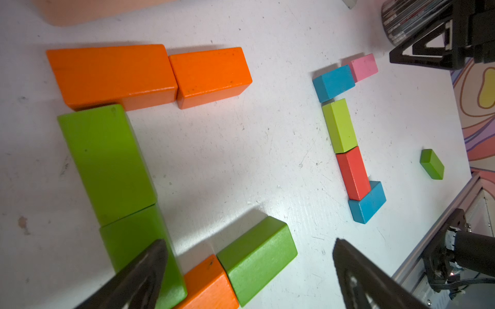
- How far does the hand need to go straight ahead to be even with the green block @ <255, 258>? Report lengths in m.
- Around 0.021 metres.
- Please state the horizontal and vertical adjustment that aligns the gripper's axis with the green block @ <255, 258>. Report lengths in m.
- Right by 0.006 metres and down by 0.039 metres.
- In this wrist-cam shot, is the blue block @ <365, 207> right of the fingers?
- Yes.
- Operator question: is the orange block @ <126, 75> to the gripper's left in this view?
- Yes.
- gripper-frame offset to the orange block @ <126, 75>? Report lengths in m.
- Left by 0.073 metres, up by 0.080 metres and forward by 0.049 metres.
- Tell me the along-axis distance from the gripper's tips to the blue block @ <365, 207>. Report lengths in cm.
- Around 10.4 centimetres.
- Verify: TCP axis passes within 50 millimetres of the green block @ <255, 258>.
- Yes.
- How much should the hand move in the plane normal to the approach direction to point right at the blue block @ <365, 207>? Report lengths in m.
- Right by 0.149 metres and down by 0.071 metres.
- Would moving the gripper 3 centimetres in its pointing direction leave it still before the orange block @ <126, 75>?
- Yes.
